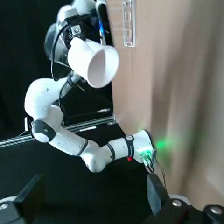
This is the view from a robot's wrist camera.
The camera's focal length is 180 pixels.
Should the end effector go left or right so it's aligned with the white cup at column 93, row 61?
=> The answer is left.
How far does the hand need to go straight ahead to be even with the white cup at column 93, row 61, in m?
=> Approximately 0.256 metres.
